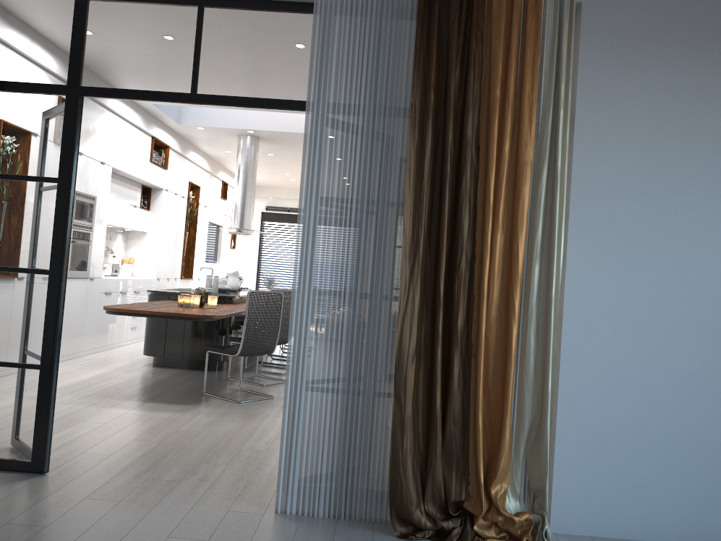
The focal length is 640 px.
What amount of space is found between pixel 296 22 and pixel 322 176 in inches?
37.6

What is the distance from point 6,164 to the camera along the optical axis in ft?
11.7

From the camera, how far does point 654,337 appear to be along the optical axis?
3235 millimetres

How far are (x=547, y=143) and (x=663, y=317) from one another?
3.45ft

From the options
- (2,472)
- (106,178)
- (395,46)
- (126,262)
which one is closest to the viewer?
(395,46)

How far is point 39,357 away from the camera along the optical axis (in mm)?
3553

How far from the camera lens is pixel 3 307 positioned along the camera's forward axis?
356cm

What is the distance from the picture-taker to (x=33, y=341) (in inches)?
140

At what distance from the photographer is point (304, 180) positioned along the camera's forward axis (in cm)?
325

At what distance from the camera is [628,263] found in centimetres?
324

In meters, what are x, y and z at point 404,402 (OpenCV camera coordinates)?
(0.21, 0.62, 3.04)

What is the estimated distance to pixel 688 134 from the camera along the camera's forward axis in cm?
324

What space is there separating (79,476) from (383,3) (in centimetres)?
302

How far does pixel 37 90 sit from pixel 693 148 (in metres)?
3.54

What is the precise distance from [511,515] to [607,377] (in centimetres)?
84

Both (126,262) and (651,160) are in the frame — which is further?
(126,262)

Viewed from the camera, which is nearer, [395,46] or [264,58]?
[395,46]

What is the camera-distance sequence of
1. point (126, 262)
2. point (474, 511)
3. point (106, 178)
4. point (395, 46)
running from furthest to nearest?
1. point (126, 262)
2. point (106, 178)
3. point (395, 46)
4. point (474, 511)

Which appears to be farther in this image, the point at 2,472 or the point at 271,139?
the point at 271,139

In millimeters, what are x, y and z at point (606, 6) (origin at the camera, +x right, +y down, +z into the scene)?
(1269, -1360, 3268)

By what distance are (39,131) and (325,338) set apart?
2.00 metres

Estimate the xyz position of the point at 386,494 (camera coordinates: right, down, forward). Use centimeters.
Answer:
(13, 111, 320)

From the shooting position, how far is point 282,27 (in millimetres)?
3539
